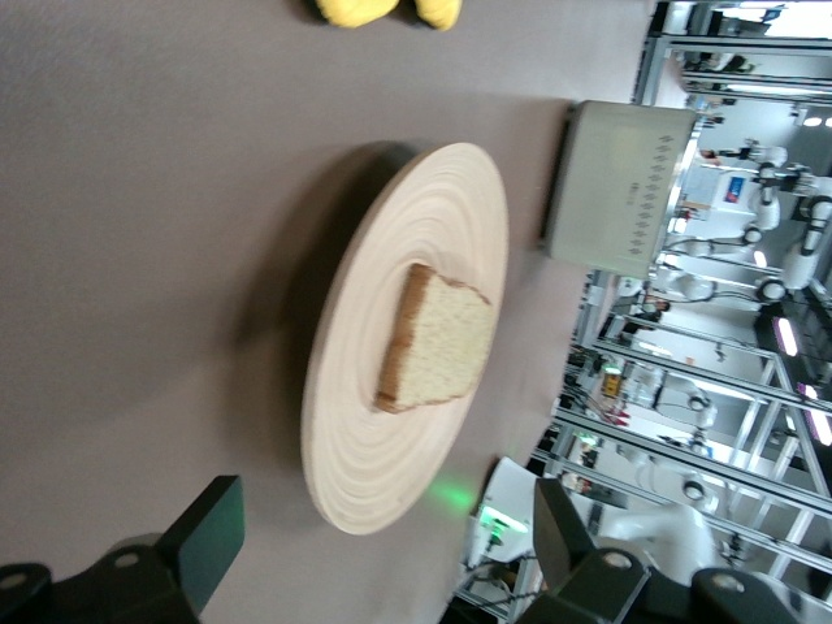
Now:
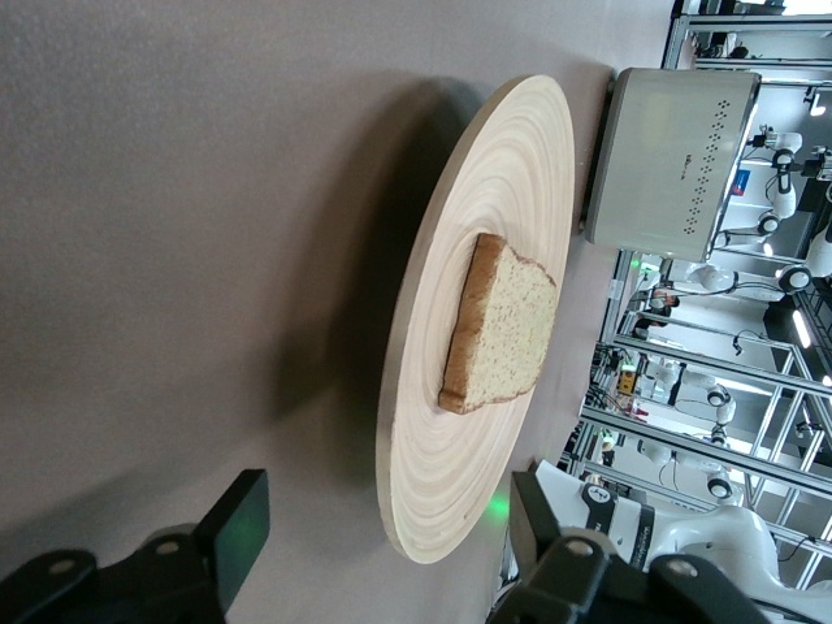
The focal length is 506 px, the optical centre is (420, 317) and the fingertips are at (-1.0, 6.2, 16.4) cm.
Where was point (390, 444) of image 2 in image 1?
[313, 436]
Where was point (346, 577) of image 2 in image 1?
[294, 546]
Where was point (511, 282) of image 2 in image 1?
[442, 304]
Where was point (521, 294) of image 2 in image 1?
[454, 313]
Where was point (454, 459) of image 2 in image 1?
[391, 451]
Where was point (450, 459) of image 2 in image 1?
[387, 451]
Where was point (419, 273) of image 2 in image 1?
[336, 306]
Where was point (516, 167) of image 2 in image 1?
[446, 208]
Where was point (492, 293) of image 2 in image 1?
[421, 313]
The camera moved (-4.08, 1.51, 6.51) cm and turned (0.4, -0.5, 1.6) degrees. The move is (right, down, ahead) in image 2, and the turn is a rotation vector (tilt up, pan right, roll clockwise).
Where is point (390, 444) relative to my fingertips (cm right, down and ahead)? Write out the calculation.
Match in image 1: (313, 436)
Lens distortion: small
Without the rotation = (313, 436) rotated by (-0.4, 0.5, -1.6) degrees = (321, 442)
Shift in x = 321 − 390 = -69 px
Pixels from centre = 321 − 420 = -99 px
Depth = (focal length × move right − pixels from centre × move ahead) / shift = (506 × (-4.08) − (-99) × 6.51) / (-69) = (-2064.48 − (-644.49)) / (-69) = -1419.99 / (-69) = 20.6 cm
Right of the camera = (x − centre x) × depth / focal length = (390 − 420) × 20.6 / 506 = -1.2 cm
Down from the camera = (y − centre y) × depth / focal length = (444 − 317) × 20.6 / 506 = 5.2 cm
Offset = (right, down, depth) − fingertips = (-1.2, 5.2, 20.6) − (-1.0, 6.2, 16.4) = (-0.2, -1.0, 4.2) cm
Between the fingers? no
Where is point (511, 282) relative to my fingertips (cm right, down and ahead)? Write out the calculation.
Match in image 1: (442, 304)
Lens distortion: small
Without the rotation = (442, 304) rotated by (-0.4, 0.5, -1.6) degrees = (446, 307)
Shift in x = 446 − 511 = -65 px
Pixels from centre = 446 − 420 = 26 px
Depth = (focal length × move right − pixels from centre × move ahead) / shift = (506 × (-4.08) − 26 × 6.51) / (-65) = (-2064.48 − 169.26) / (-65) = -2233.74 / (-65) = 34.4 cm
Right of the camera = (x − centre x) × depth / focal length = (511 − 420) × 34.4 / 506 = 6.2 cm
Down from the camera = (y − centre y) × depth / focal length = (282 − 317) × 34.4 / 506 = -2.4 cm
Offset = (right, down, depth) − fingertips = (6.2, -2.4, 34.4) − (-1.0, 6.2, 16.4) = (7.2, -8.6, 18.0) cm
Between the fingers? no
